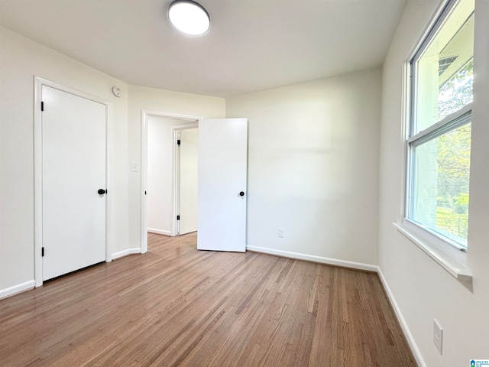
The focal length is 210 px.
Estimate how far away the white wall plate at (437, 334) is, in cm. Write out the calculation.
Edges: (434, 319), (442, 354)
Actual size ≈ 17.7 cm
Size in pixels = √((442 - 434)² + (354 - 319)²) = 36 px
Distance from the camera = focal length · actual size / size in pixels = 210 · 17.7 / 36 = 103.2 cm
